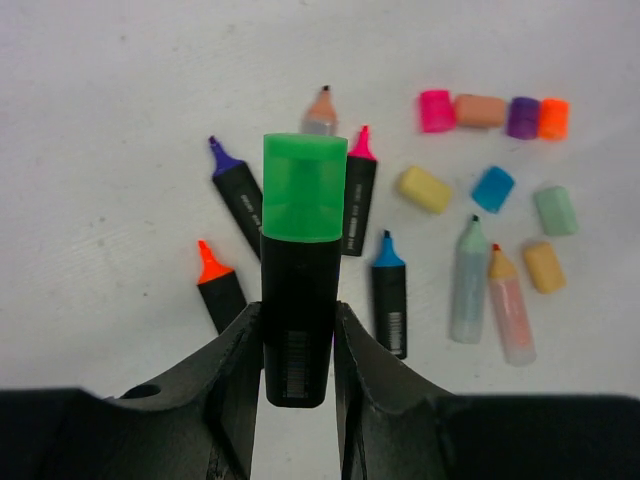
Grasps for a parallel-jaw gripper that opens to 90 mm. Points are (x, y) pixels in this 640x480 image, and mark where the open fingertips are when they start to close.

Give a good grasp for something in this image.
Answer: [[456, 87], [460, 144]]

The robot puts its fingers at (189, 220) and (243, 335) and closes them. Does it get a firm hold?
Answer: Yes

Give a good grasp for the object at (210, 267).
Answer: [[183, 292], [249, 265]]

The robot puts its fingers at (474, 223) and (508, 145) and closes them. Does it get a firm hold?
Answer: No

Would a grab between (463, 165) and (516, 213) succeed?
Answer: Yes

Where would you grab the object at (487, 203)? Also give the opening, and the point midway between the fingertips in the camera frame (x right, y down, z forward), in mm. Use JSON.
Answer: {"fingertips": [[468, 172], [510, 207]], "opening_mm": 49, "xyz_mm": [136, -44, 323]}

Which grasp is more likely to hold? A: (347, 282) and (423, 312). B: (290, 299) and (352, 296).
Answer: A

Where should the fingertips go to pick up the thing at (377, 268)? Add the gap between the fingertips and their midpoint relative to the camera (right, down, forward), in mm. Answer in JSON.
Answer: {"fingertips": [[357, 295], [414, 288]], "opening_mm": 47, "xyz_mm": [47, 38, 302]}

